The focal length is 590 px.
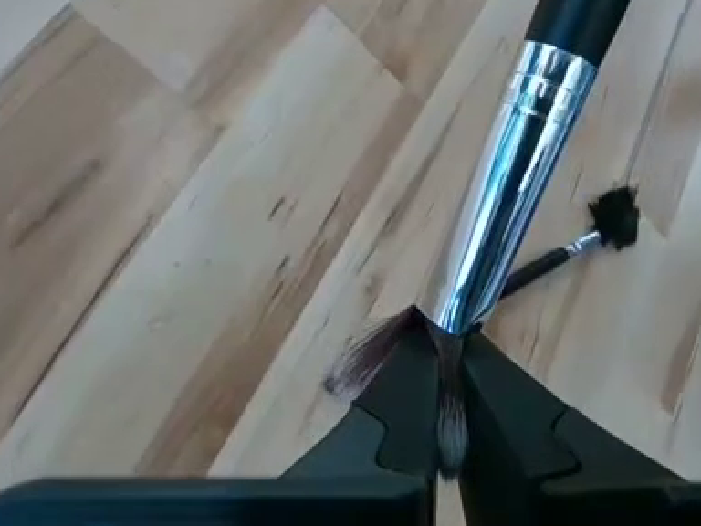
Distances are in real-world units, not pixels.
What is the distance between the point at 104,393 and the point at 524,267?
0.14 m

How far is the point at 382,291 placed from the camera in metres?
0.18

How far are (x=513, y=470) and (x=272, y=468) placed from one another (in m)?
0.11

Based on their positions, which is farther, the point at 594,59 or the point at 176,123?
the point at 176,123

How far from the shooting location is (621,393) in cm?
23.4

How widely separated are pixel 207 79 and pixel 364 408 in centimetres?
10.9

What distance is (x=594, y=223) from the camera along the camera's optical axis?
227mm

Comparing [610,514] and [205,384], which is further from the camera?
[205,384]

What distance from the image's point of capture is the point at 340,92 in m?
0.17

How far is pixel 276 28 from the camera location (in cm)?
16.3

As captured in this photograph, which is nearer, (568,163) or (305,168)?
(305,168)

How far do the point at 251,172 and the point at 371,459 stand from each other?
0.11 metres

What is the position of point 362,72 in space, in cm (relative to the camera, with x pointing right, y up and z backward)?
(0.4, 5.7, -17.6)

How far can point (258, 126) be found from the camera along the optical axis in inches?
6.27

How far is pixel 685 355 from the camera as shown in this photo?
25.8 centimetres

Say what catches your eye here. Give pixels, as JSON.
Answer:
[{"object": "bristles", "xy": [449, 415]}]

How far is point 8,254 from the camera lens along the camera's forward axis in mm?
131

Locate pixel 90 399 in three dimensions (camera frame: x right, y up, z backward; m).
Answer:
(-0.058, -0.031, -0.138)
